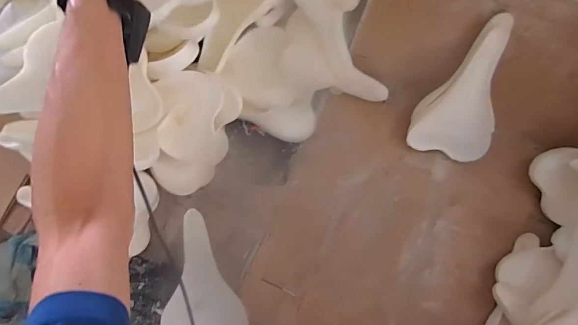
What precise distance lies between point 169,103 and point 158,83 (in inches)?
1.46

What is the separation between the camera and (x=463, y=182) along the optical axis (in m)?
0.764

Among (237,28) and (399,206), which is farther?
(399,206)

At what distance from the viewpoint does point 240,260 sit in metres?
0.731

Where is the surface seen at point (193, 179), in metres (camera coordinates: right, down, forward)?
(-0.183, 0.034, 0.707)

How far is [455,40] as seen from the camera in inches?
27.83

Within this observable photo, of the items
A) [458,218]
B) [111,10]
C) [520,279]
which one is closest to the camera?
[111,10]

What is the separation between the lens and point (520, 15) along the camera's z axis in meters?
0.640

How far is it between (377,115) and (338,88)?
0.108m

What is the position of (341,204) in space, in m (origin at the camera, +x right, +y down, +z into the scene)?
(0.110, 0.087, 0.750)

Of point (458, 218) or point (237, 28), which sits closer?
point (237, 28)

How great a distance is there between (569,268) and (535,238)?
0.086 metres

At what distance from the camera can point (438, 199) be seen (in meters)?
0.763

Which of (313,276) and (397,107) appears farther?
(397,107)

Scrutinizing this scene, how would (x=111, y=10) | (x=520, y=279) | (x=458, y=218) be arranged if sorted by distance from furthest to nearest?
1. (x=458, y=218)
2. (x=520, y=279)
3. (x=111, y=10)

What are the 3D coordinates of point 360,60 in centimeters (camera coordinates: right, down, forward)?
(15.8, -22.5, 80.5)

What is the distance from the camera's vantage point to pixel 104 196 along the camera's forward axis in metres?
0.303

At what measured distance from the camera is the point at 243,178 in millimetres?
770

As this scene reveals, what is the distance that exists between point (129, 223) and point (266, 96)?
46.9cm

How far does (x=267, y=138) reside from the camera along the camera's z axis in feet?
2.584

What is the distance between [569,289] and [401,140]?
405 millimetres

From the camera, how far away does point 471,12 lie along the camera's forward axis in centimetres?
65.9

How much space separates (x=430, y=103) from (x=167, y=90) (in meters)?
0.504
